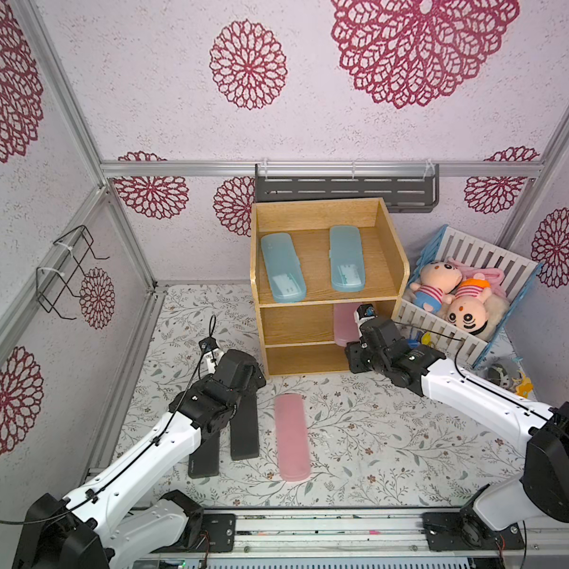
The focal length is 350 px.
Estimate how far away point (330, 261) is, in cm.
81.3
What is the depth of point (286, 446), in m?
0.874
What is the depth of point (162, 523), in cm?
58.4
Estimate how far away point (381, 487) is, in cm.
81.8
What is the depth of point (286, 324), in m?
0.906
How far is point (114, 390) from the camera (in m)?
1.030
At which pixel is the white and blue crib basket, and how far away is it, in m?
(463, 290), 1.036 m
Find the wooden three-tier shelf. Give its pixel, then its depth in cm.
(308, 259), 84.0 cm
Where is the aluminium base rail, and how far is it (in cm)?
(310, 539), 75.2 cm
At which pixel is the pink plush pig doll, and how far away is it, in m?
(438, 279), 1.050 m
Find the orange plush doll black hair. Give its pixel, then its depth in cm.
(472, 308), 98.5 cm
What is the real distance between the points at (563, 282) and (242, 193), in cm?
90.4
